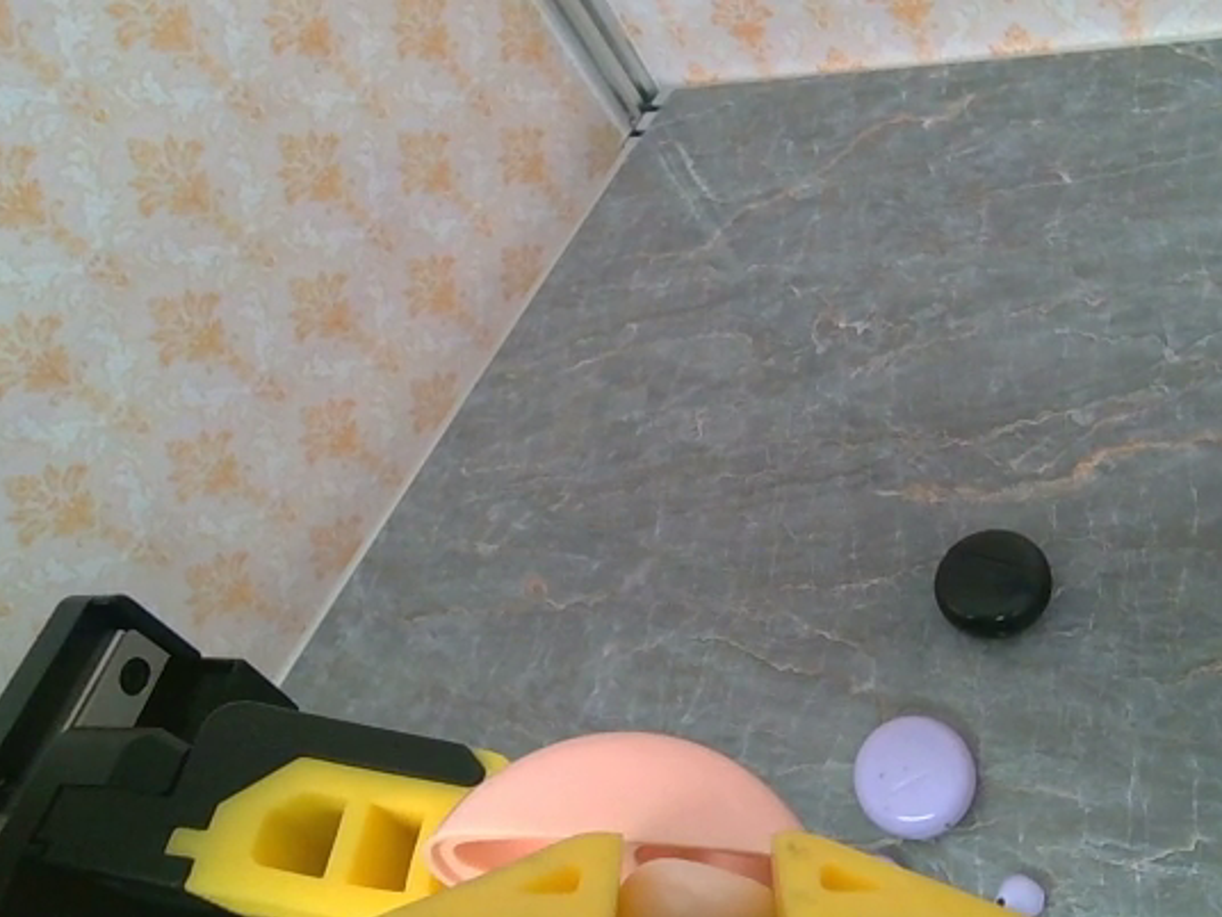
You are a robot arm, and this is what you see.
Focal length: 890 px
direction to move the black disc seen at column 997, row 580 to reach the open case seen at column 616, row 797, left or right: left
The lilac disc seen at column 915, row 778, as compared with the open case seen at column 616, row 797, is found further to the right in the image.
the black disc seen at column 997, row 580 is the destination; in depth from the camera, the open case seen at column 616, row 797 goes farther
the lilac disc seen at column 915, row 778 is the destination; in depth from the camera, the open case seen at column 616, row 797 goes farther
